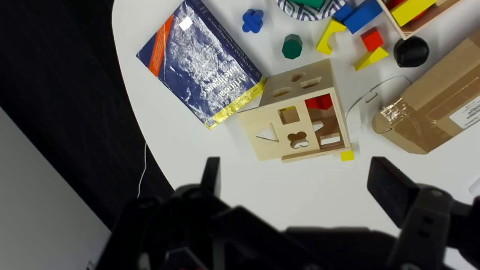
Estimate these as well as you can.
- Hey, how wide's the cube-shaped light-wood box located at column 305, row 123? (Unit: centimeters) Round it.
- 19 cm
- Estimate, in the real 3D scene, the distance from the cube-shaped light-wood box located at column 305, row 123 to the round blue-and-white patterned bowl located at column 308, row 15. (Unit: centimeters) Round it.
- 20 cm
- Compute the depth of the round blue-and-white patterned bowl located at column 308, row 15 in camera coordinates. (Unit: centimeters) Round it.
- 51 cm
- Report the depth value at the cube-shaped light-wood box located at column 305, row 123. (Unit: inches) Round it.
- 21 in
